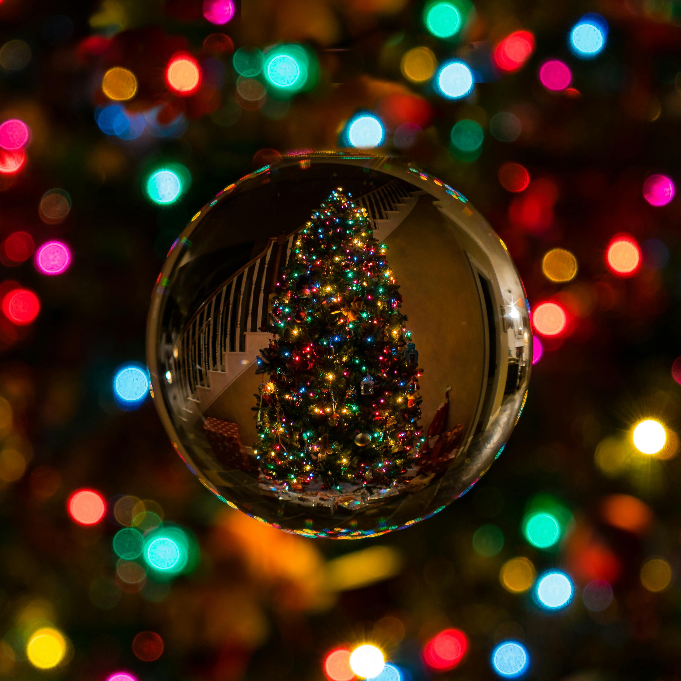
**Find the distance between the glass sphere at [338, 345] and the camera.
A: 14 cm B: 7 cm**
A

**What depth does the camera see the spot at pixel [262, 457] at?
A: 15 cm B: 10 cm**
A

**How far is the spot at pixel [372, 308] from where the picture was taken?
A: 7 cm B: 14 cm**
B

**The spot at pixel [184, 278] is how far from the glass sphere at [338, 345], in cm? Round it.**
4 cm

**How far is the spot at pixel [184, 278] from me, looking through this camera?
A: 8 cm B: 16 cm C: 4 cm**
B

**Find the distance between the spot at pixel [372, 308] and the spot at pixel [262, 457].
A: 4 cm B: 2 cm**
A

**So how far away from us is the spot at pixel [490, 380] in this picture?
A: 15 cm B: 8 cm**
A

